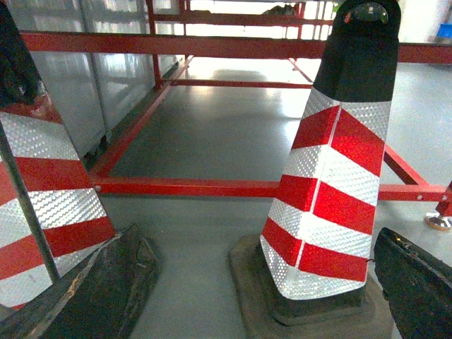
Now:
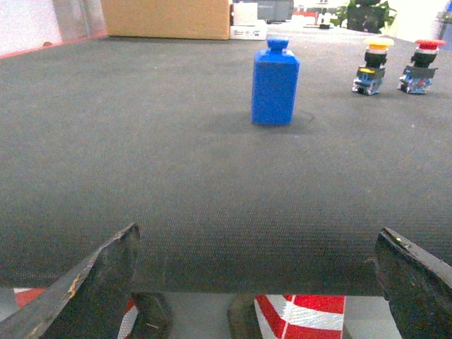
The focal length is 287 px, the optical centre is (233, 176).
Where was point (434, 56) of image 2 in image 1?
out of view
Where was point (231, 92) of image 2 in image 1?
out of view
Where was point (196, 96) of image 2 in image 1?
out of view
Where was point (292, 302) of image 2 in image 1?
[310, 212]
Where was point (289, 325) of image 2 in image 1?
[306, 244]
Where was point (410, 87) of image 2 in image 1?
out of view
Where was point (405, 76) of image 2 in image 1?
out of view
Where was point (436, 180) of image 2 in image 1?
out of view
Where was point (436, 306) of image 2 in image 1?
on the gripper
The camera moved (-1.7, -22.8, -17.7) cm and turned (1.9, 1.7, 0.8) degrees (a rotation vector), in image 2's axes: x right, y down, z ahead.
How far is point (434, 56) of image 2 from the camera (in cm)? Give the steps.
In image 1: out of view, so can't triangulate
Estimated depth ≈ 43.3 cm
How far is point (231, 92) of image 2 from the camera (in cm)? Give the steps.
In image 1: out of view, so can't triangulate
Estimated depth ≈ 44.3 cm
